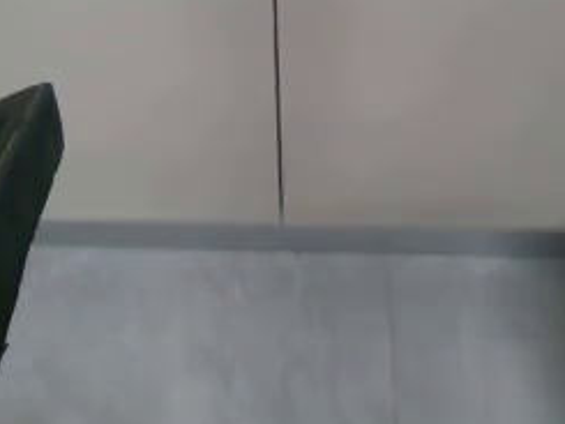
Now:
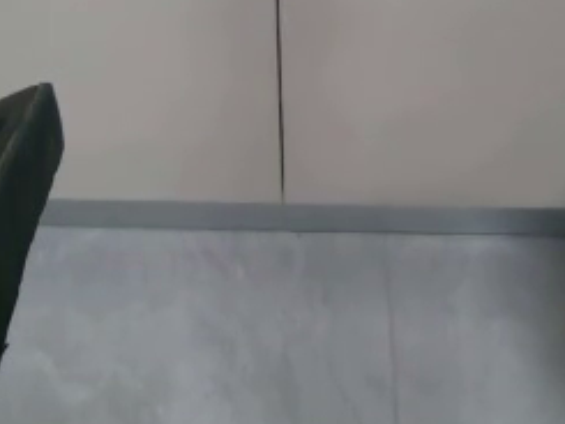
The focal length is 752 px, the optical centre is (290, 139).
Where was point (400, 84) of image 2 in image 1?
[402, 103]
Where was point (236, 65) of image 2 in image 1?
[233, 85]
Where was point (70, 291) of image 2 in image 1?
[62, 312]
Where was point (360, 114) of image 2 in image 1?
[362, 134]
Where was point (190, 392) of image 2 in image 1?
[185, 420]
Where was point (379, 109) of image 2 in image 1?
[381, 129]
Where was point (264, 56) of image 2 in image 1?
[261, 75]
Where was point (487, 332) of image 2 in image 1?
[492, 356]
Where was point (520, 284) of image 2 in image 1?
[525, 305]
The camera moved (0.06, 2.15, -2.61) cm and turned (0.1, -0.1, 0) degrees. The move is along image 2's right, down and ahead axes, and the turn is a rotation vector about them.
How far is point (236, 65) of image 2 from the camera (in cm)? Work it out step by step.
Match in image 1: (233, 85)
Lens distortion: small
Corrected for the turn = (233, 85) rotated by (-0.1, 0.1, 0) degrees = (234, 86)
Shift in y = 86 - 65 = 21 px
Pixels from centre = 86 - 139 = -53 px
Depth = (focal length · move down - pixels from centre · move ahead) / shift = (752 · 2.15 - (-53) · (-2.61)) / 21 = (1616.8 - 138.33) / 21 = 1478.47 / 21 = 70.4 cm
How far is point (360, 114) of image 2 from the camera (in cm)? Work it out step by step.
Match in image 1: (362, 134)
Lens distortion: small
Corrected for the turn = (362, 134) rotated by (-0.1, 0.1, 0) degrees = (363, 135)
Shift in y = 135 - 114 = 21 px
Pixels from centre = 135 - 139 = -4 px
Depth = (focal length · move down - pixels from centre · move ahead) / shift = (752 · 2.15 - (-4) · (-2.61)) / 21 = (1616.8 - 10.44) / 21 = 1606.36 / 21 = 76.5 cm
